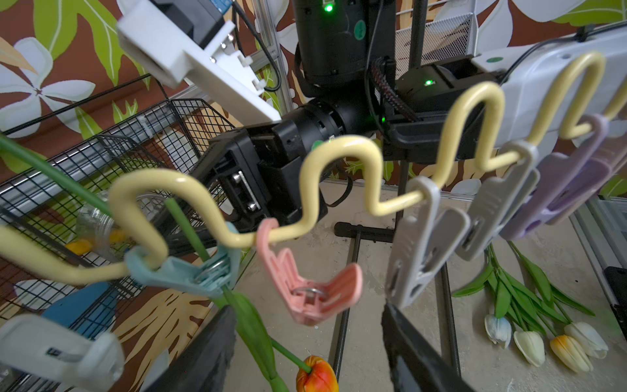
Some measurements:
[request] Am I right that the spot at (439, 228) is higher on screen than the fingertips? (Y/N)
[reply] Y
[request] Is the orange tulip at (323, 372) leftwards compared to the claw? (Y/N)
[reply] N
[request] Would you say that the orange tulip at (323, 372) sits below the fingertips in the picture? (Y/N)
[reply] Y
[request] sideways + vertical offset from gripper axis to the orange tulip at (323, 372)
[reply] 1.0 cm to the right; 12.6 cm down
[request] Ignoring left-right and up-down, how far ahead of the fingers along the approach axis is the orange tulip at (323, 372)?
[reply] 4.1 cm
